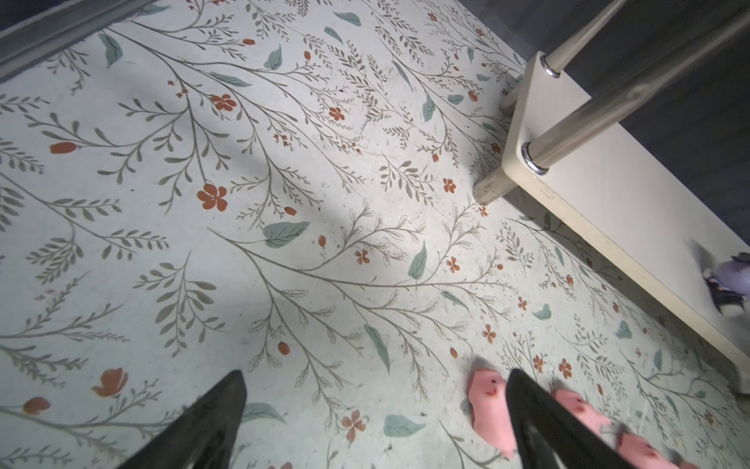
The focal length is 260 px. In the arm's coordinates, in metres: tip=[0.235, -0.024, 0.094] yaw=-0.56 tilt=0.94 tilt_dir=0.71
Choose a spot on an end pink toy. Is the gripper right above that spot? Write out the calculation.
End pink toy: at (488, 409)
Going straight down, the gripper lands at: (321, 375)
Error right in the image ≈ 0.113 m
Error up in the image ≈ -0.021 m
Image right, in the arm's axes = (cos(yaw), sin(yaw)) = (cos(-0.56), sin(-0.56)) = (0.847, -0.531)
Image up, in the arm's axes = (-sin(yaw), cos(yaw)) = (0.531, 0.847)
Move = error right × image right + error up × image up = 0.113 × (0.847, -0.531) + (-0.021) × (0.531, 0.847) = (0.085, -0.078) m
Goal = tip + move = (0.235, -0.024) + (0.085, -0.078) = (0.320, -0.102) m
Length of the move = √(0.085² + (-0.078)²) = 0.115 m
Lined up (within 0.02 m)? 0.115 ≥ 0.02, so no
